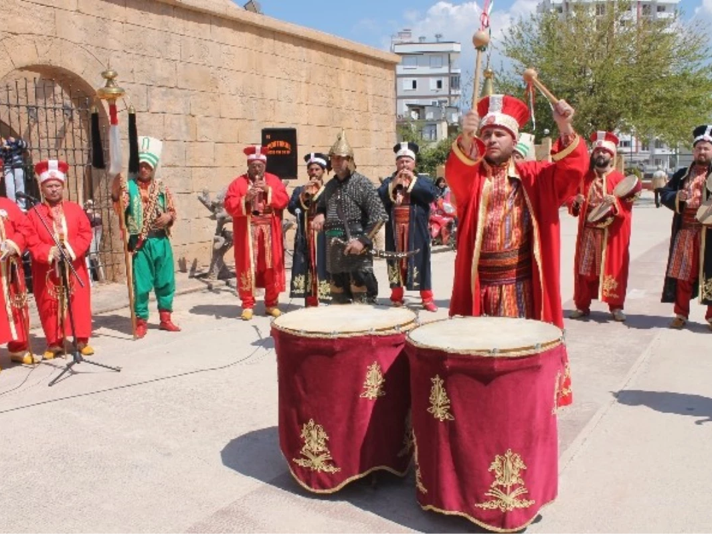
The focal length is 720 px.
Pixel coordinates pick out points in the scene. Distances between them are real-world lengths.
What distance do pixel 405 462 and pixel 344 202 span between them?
2709 millimetres

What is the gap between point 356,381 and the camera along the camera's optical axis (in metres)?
3.56

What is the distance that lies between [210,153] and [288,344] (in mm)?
8440

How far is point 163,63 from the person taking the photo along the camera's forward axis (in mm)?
10748

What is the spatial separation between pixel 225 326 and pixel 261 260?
88cm

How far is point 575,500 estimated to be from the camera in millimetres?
3609

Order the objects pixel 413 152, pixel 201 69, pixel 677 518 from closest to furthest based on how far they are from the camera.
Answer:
pixel 677 518, pixel 413 152, pixel 201 69

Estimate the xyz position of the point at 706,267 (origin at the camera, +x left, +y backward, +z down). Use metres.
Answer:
(-3.53, -7.27, 0.00)

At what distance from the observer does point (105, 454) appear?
4375mm

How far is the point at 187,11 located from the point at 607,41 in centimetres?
2449

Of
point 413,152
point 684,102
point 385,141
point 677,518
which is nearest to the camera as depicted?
point 677,518

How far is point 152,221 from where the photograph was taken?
7.55 m

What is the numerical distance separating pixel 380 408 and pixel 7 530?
6.16ft

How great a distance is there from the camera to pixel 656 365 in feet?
20.1

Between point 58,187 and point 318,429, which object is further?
point 58,187

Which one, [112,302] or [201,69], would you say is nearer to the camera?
[112,302]

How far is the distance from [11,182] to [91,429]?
20.0 feet

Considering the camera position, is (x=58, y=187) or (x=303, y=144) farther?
(x=303, y=144)

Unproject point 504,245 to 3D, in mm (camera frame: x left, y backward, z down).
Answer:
(-848, -4138, -121)

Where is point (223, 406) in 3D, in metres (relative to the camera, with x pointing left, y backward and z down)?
(0.95, -5.21, 1.00)

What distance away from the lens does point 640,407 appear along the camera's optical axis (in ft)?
16.4

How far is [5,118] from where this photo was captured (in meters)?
11.3

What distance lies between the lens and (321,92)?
13.8 metres
